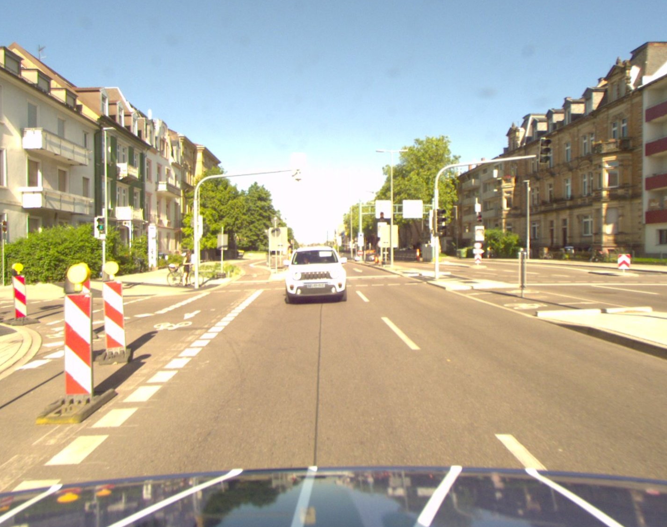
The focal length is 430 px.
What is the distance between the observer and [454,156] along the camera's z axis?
69320 mm

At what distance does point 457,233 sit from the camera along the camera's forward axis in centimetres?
8103

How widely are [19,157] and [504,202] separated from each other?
52363mm

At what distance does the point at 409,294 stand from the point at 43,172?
24397 mm

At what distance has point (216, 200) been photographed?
53.4 metres

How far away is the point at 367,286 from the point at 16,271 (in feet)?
56.3

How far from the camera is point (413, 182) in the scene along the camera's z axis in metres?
68.4

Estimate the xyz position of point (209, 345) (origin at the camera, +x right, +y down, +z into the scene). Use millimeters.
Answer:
(-2323, 1513, 7798)

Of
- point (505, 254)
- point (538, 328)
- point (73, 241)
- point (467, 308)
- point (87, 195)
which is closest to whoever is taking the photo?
point (538, 328)

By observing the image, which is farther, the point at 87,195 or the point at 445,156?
the point at 445,156

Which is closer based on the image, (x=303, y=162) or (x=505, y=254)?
(x=303, y=162)

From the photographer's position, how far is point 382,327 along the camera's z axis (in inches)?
365

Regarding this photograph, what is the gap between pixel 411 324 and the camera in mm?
9617

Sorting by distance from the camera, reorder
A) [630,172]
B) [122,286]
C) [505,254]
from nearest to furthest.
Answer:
[122,286]
[630,172]
[505,254]

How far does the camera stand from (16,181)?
23.3 meters

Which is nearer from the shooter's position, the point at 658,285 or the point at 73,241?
the point at 658,285

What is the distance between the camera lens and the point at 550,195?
165 feet

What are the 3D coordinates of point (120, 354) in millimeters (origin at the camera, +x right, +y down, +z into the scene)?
(-3259, 1391, 6369)

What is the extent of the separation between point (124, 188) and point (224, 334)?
34.0m

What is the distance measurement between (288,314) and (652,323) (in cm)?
787

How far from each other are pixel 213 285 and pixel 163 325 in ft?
36.9

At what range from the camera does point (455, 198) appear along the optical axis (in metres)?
68.5

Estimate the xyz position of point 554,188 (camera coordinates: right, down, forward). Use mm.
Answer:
(24917, -8506, 49565)
